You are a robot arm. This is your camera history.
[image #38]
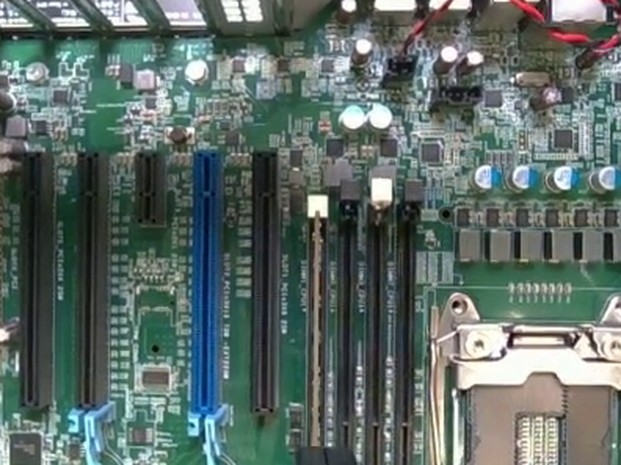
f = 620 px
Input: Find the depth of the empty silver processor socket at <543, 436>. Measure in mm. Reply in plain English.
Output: The empty silver processor socket at <543, 436> is at a depth of 219 millimetres.
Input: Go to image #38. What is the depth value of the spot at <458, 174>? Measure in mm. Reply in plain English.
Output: Relative to the camera, the spot at <458, 174> sits at a depth of 221 millimetres.
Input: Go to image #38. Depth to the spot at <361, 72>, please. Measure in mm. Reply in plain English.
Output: The distance from the camera to the spot at <361, 72> is 221 millimetres.
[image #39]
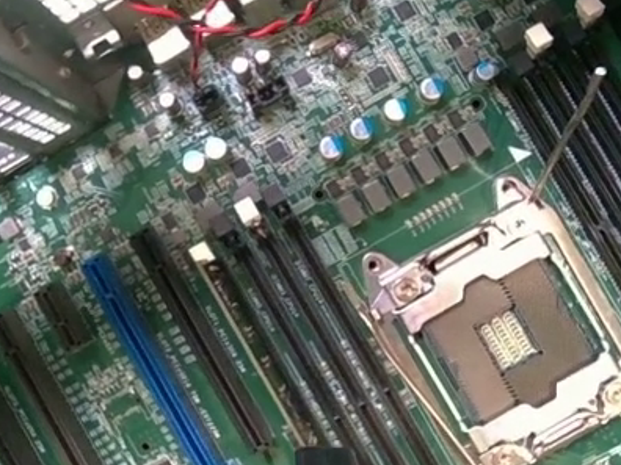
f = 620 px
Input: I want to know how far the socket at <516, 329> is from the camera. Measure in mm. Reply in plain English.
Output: Along the camera's viewing axis, the socket at <516, 329> is 228 millimetres out.
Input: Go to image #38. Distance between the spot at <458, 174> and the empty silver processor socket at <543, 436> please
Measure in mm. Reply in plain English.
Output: The distance from the spot at <458, 174> to the empty silver processor socket at <543, 436> is 97 millimetres.
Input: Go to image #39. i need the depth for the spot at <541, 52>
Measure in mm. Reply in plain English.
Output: From where the picture was taken, the spot at <541, 52> is about 215 millimetres away.
